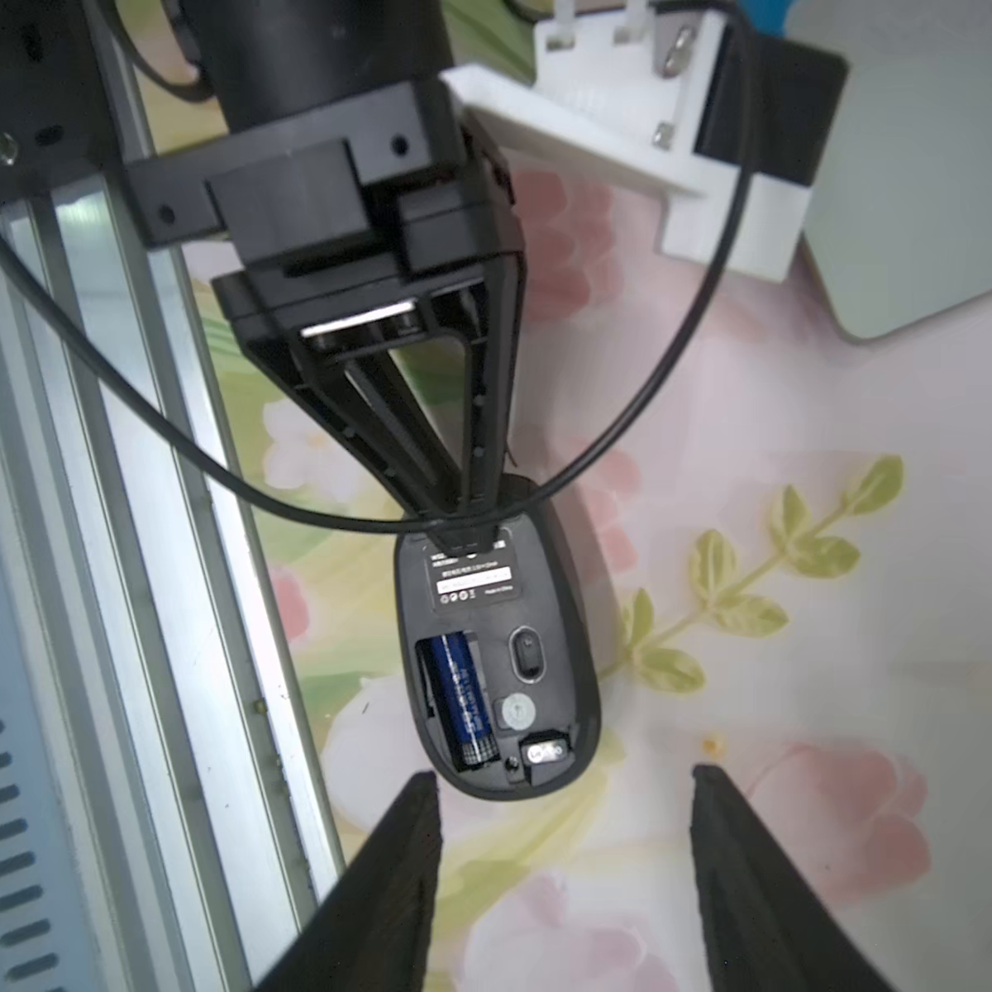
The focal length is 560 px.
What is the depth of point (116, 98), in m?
0.217
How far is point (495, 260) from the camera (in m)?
0.122
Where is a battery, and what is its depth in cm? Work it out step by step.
Location: (456, 679)
Edge pixels: (442, 635), (479, 765)
Size in pixels = √((479 - 442)² + (765 - 635)²) = 135 px
Actual size ≈ 4.0 cm
Distance = focal length × actual size / size in pixels = 560 × 4.0 / 135 = 16.6 cm
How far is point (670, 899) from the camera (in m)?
0.195
